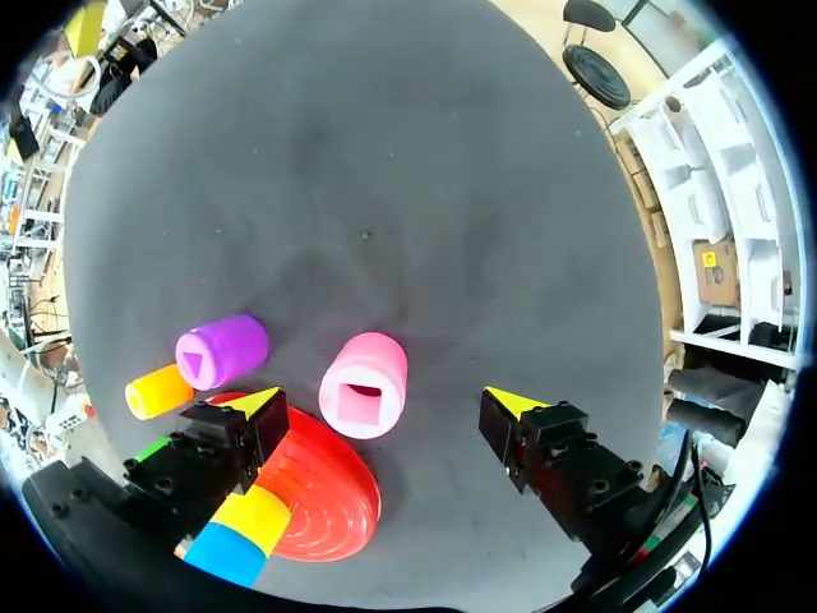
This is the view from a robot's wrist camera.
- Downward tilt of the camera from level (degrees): 86
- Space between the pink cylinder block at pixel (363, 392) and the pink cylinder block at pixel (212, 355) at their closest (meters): 0.051
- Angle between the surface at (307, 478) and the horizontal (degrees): 4
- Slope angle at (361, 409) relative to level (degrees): 21
